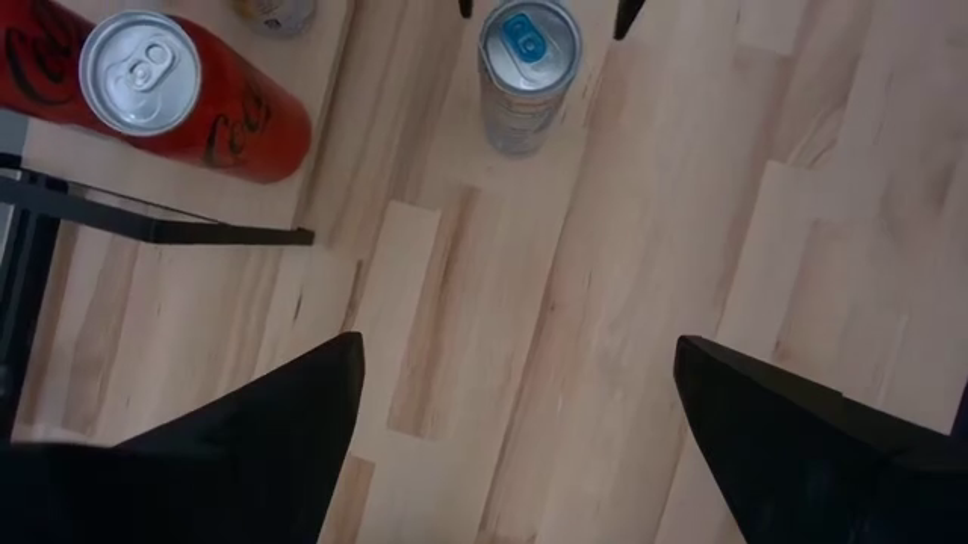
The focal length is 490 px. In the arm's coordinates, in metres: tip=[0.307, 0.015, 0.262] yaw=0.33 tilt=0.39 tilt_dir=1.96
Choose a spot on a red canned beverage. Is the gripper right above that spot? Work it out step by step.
Red canned beverage: pixel (46, 30)
Going straight down, the gripper lands at: (510, 315)
Offset right in the image ≈ -0.229 m
Offset up in the image ≈ 0.145 m
Image right, in the arm's axes = (cos(yaw), sin(yaw)) = (cos(0.33), sin(0.33)) = (0.946, 0.324)
Image up, in the arm's axes = (-sin(yaw), cos(yaw)) = (-0.324, 0.946)
Move = offset right · image right + offset up · image up = -0.229 · (0.946, 0.324) + 0.145 · (-0.324, 0.946) = (-0.264, 0.063) m
Target = tip + move = (0.307, 0.015) + (-0.264, 0.063) = (0.043, 0.078) m
Length of the move = √((-0.264)² + 0.063²) = 0.271 m
Lined up (within 0.02 m)? 0.271 ≥ 0.02, so no
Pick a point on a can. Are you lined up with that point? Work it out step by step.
Can: pixel (203, 112)
Going straight down, the gripper lands at: (510, 315)
Offset right in the image ≈ -0.139 m
Offset up in the image ≈ 0.096 m
Image right, in the arm's axes = (cos(yaw), sin(yaw)) = (cos(0.33), sin(0.33)) = (0.946, 0.324)
Image up, in the arm's axes = (-sin(yaw), cos(yaw)) = (-0.324, 0.946)
Move = offset right · image right + offset up · image up = -0.139 · (0.946, 0.324) + 0.096 · (-0.324, 0.946) = (-0.163, 0.046) m
Target = tip + move = (0.307, 0.015) + (-0.163, 0.046) = (0.144, 0.061) m
Length of the move = √((-0.163)² + 0.046²) = 0.169 m
Lined up (within 0.02 m)? 0.169 ≥ 0.02, so no
